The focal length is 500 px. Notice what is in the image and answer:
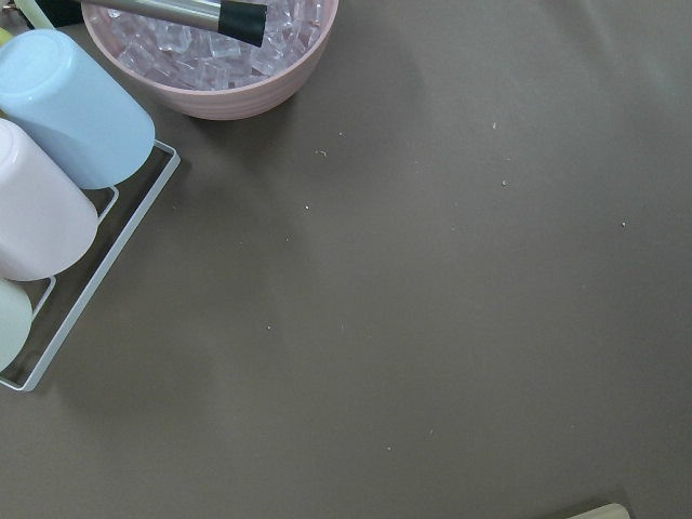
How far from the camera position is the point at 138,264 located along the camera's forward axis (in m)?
0.42

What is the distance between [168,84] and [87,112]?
0.388ft

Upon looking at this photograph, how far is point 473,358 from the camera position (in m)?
0.41

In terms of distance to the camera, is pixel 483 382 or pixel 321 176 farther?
pixel 321 176

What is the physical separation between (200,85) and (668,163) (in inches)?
17.13

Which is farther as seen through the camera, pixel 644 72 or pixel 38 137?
pixel 644 72

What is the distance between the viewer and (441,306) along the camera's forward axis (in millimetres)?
426

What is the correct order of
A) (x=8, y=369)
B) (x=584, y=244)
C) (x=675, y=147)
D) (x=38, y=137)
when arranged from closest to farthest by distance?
(x=38, y=137) → (x=8, y=369) → (x=584, y=244) → (x=675, y=147)

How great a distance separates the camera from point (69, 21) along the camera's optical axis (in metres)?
0.48

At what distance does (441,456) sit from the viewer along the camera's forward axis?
391 millimetres

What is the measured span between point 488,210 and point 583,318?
0.12m

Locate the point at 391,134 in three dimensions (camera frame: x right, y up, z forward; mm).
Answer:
(42, 120, 470)

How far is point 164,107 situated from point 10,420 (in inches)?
11.45

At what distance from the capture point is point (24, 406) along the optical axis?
0.39 m

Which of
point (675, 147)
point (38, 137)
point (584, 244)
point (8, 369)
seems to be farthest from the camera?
point (675, 147)

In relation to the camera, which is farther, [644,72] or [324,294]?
[644,72]

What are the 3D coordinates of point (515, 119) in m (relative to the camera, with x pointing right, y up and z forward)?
(0.162, 0.137, 0.482)

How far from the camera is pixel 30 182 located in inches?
11.10

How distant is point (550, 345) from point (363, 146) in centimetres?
23.9

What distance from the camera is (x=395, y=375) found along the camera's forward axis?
1.335ft

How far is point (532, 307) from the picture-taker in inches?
16.91

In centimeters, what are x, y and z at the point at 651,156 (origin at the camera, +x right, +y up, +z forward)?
(29.1, 10.1, 47.9)

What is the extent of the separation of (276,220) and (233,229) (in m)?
0.04
